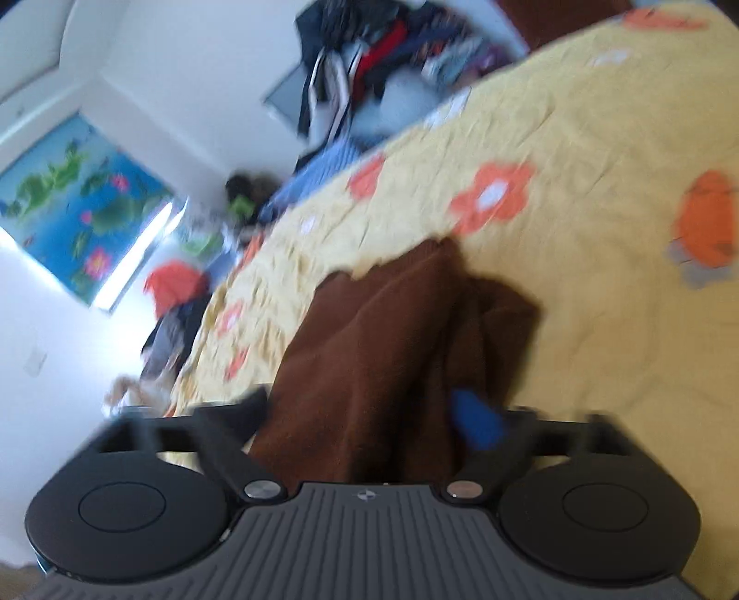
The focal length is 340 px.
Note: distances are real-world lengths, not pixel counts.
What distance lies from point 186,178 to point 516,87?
2940 mm

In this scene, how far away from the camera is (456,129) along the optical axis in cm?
44.3

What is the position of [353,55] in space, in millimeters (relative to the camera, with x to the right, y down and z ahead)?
(-64, -1363, 1475)

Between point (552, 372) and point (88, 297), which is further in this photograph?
point (88, 297)

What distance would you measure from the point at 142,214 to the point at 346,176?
2323 millimetres

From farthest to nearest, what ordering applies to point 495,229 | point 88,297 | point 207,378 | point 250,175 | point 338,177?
point 250,175 → point 88,297 → point 338,177 → point 207,378 → point 495,229

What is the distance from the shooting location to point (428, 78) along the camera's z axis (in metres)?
1.544

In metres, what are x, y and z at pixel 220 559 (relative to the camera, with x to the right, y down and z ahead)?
(-0.023, 0.039, 0.040)

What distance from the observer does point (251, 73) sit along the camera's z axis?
2.040 m

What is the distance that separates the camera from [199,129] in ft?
8.116

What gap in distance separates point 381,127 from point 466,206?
1.635 metres

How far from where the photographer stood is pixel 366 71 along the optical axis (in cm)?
154.5

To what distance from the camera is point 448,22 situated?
138.3cm

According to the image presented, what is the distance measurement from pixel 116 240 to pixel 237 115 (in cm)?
137.9

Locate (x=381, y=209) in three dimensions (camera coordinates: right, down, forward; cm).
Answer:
(2.2, -14.0, 46.5)

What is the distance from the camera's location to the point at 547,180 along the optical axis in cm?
25.4

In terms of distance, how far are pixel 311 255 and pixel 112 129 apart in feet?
9.775

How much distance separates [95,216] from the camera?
1.893 meters

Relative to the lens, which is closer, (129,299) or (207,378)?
(207,378)

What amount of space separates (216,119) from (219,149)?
0.312 meters

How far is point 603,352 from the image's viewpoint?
15.2 centimetres

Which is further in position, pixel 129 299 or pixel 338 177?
pixel 129 299

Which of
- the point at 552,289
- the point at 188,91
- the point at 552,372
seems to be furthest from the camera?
the point at 188,91
